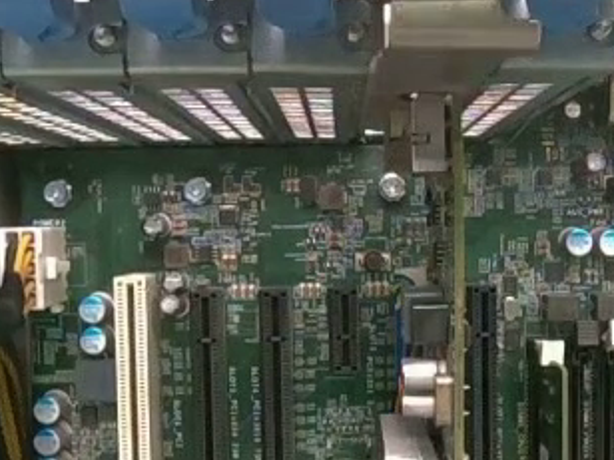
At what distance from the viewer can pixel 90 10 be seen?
0.131m

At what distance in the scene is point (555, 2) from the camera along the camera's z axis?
0.118 meters

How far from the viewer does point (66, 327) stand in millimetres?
242

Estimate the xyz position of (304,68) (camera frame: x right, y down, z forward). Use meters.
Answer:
(0.000, -0.027, 0.131)

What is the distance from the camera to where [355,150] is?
0.238 meters

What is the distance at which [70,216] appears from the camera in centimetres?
24.2

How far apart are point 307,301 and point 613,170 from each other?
3.99 inches

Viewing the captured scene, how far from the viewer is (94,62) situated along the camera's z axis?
13.2cm

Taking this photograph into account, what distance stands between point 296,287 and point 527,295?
7.1 cm

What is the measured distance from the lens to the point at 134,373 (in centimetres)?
22.9

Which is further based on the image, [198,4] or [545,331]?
[545,331]

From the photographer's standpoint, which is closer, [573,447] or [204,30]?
[204,30]

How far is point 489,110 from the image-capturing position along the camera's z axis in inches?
6.92

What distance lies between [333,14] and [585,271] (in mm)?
143

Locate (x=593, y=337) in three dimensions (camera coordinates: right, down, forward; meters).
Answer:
(0.081, 0.030, 0.215)

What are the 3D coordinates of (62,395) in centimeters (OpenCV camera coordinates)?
(-7.3, 5.0, 24.1)

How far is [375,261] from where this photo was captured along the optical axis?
0.234 m

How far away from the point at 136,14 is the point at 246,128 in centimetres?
8.4

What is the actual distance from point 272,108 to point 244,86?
0.085ft

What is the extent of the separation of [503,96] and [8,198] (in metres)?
0.155
